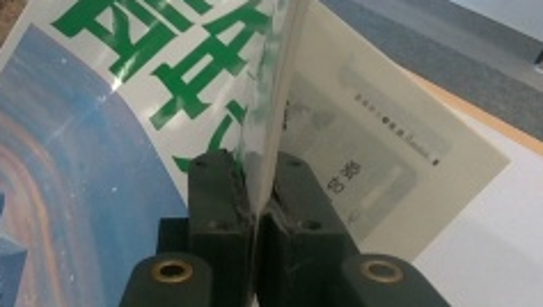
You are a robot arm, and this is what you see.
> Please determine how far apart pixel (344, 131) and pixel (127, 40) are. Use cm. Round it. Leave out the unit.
8
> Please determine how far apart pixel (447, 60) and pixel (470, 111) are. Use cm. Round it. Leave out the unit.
137
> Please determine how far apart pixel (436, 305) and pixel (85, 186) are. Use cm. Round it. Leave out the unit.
13
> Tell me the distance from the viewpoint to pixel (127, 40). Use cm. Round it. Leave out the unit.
17
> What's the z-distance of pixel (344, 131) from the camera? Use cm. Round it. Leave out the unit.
16
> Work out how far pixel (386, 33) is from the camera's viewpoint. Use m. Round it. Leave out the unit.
1.80
